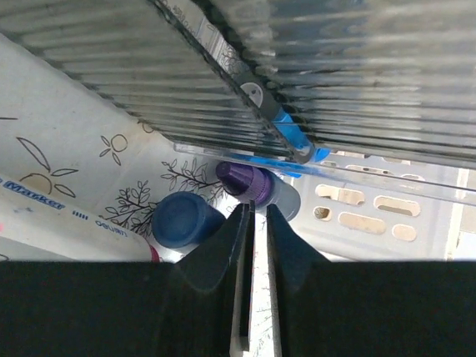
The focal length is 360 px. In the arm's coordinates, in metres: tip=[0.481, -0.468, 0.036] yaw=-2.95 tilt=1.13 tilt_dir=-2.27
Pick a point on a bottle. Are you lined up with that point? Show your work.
Bottle: pixel (249, 182)
Where the gripper would land if it went straight down: (218, 196)
Offset right in the image ≈ 0.000 m
Offset up in the image ≈ 0.010 m
Image right, in the arm's axes = (cos(yaw), sin(yaw)) = (cos(-2.95), sin(-2.95)) = (-0.982, -0.190)
Image up, in the arm's axes = (-sin(yaw), cos(yaw)) = (0.190, -0.982)
Move = offset right × image right + offset up × image up = 0.000 × (-0.982, -0.190) + 0.010 × (0.190, -0.982) = (0.002, -0.010) m
Goal = tip + move = (0.481, -0.468) + (0.002, -0.010) = (0.483, -0.478) m
Distance to move = √(0.002² + (-0.010)²) = 0.010 m
Lined up (within 0.02 m)? 0.010 < 0.02, so yes
